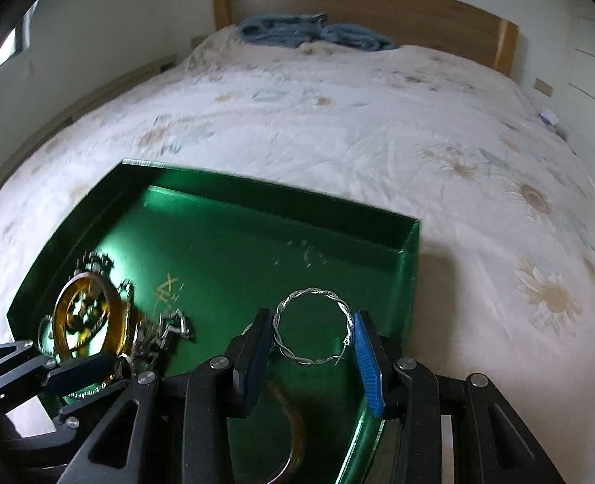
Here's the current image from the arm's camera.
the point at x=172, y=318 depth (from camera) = 13.1 cm
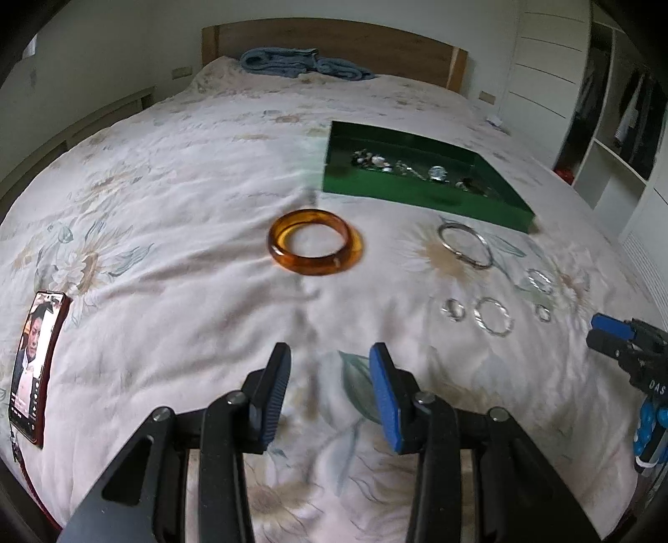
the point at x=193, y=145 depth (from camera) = 36.5 cm
